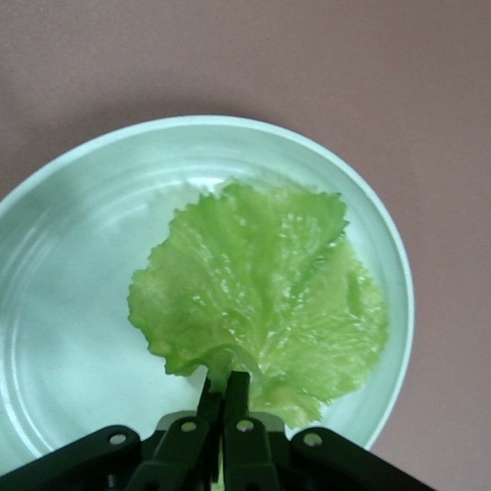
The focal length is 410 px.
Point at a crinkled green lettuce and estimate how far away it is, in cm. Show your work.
Location: (265, 305)
Opposite edges: (232, 370), (312, 189)
Apparent size = sqrt((312 - 232)**2 + (370 - 189)**2) = 198 px
Actual size ~ 7.9 cm
Distance = focal length * actual size / apparent size = 410 * 7.9 / 198 = 16.4 cm
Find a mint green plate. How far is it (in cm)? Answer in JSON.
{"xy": [29, 316], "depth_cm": 15.1}
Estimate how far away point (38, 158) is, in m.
0.151
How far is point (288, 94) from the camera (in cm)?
18.0
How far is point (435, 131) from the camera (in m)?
0.214
